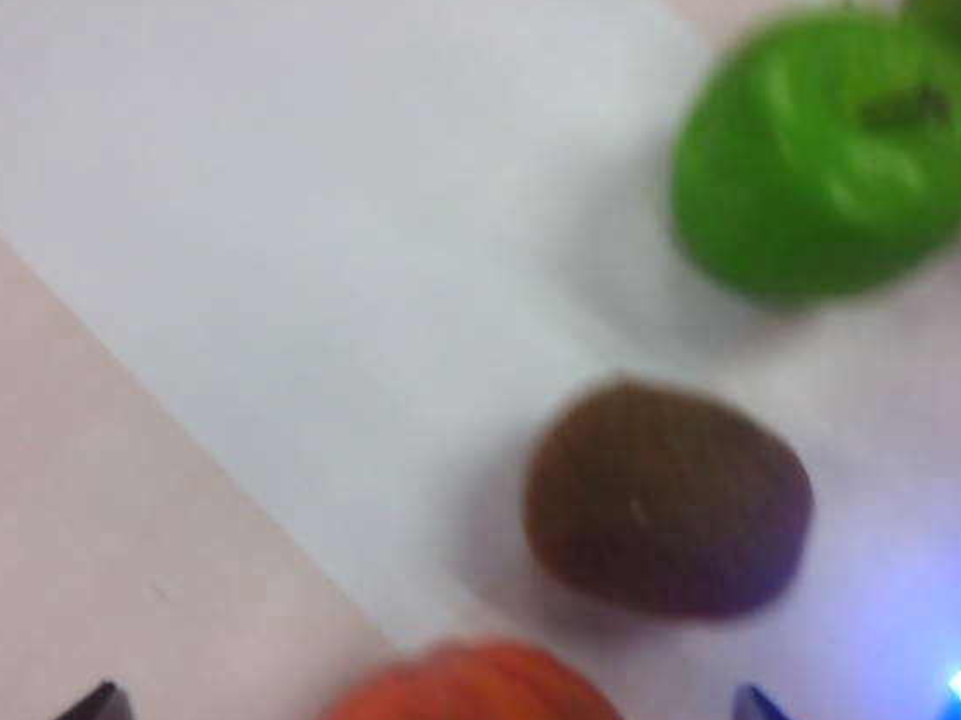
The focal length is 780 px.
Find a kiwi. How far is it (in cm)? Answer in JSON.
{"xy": [667, 506], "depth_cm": 17.6}
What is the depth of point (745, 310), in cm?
24.8
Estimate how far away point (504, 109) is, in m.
0.255
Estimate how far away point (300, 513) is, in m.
0.212
